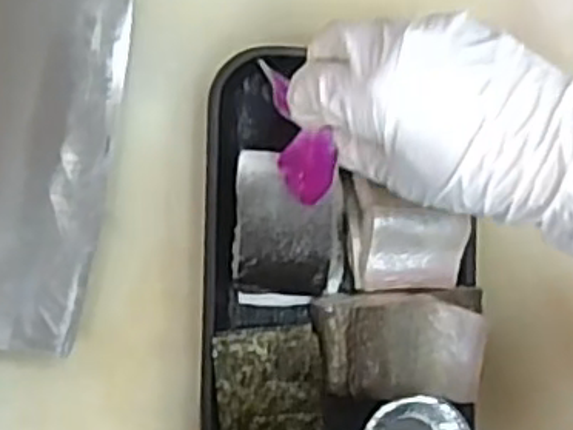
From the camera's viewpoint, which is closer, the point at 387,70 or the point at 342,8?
the point at 387,70

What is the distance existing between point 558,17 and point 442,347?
18.9 centimetres

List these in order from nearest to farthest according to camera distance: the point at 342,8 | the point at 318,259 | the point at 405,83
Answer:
the point at 405,83, the point at 318,259, the point at 342,8

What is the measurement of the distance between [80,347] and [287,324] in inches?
3.98

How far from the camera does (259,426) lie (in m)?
0.40

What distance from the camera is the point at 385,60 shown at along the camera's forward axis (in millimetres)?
330

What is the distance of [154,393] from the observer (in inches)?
16.85

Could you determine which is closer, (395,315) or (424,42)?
(424,42)

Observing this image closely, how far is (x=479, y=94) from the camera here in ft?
1.07

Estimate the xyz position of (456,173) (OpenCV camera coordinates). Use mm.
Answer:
(64, -16, 329)

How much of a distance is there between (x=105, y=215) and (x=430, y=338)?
0.546 feet

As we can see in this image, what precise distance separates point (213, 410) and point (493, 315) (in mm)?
153

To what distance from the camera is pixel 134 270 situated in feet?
1.41

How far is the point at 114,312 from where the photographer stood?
427 mm

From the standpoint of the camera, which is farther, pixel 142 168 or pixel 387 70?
pixel 142 168

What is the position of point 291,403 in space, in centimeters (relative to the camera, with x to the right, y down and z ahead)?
(0.3, 8.8, 40.6)

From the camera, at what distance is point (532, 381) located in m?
0.45

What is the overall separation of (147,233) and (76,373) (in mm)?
76

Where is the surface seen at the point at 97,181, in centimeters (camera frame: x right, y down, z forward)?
(-9.1, -1.6, 42.0)

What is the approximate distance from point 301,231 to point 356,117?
0.260 ft

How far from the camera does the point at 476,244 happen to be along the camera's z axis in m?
0.44

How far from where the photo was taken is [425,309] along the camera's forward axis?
402 mm

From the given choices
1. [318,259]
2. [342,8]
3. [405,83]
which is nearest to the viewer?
[405,83]
